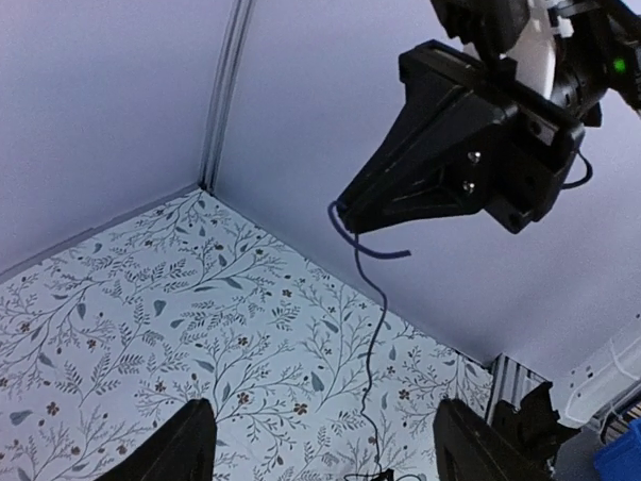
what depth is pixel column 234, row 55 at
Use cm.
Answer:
63.3 centimetres
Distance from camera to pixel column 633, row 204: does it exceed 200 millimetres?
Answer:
yes
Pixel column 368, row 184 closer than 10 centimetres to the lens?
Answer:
no
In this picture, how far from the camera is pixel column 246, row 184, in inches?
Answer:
29.9 inches
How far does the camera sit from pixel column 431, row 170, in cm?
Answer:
14.8 centimetres
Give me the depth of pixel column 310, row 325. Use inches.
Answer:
21.9 inches
